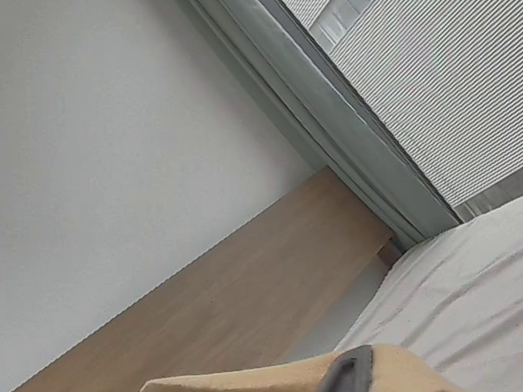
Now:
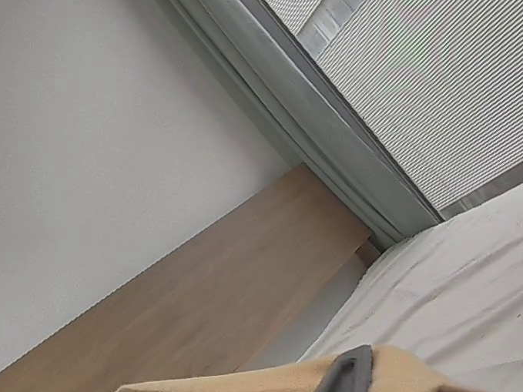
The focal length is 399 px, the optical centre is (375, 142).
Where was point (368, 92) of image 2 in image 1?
[391, 98]
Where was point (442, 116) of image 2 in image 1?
[463, 122]
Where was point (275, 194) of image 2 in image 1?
[300, 197]
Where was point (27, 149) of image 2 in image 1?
[60, 153]
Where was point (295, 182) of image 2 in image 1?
[319, 184]
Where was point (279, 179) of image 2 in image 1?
[304, 182]
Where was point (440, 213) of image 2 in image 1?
[457, 213]
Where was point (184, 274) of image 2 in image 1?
[217, 274]
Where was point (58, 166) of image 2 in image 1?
[91, 170]
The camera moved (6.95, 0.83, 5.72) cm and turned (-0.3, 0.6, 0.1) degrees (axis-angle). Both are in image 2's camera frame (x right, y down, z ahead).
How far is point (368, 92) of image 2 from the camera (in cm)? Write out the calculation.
In image 1: (391, 98)
Lens distortion: small
Corrected for the turn = (391, 98) rotated by (0.3, -0.6, -0.1) degrees = (387, 96)
Disparity in x = 387 - 368 = 19 px
Pixels from centre = 387 - 375 = 12 px
Depth = (focal length × move right - pixels from centre × move ahead) / disparity = (399 × 6.95 - 12 × 5.72) / 19 = (2773.05 - 68.64) / 19 = 2704.41 / 19 = 142.3 cm
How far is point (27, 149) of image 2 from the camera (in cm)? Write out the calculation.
In image 1: (60, 153)
Lens distortion: too large to triangulate
Depth ≈ 99.6 cm
